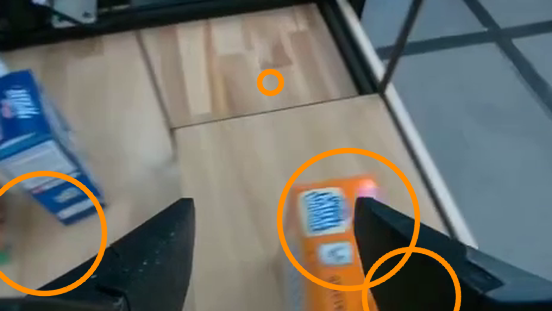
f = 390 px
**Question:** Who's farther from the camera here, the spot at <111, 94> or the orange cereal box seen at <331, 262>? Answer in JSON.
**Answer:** {"result": "spot at <111, 94>"}

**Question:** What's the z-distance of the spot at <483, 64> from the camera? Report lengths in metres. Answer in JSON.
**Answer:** {"result_m": 1.553}

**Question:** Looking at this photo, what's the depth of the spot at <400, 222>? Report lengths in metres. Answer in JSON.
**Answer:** {"result_m": 0.090}

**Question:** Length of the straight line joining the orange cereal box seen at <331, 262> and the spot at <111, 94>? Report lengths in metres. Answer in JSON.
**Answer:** {"result_m": 0.351}

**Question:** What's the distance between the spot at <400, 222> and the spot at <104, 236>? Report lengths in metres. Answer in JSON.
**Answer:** {"result_m": 0.311}

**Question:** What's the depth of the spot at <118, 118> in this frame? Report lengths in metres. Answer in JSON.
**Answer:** {"result_m": 0.406}

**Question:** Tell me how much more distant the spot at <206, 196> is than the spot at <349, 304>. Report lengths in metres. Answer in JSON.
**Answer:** {"result_m": 0.160}

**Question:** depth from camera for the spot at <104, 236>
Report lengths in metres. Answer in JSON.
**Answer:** {"result_m": 0.337}

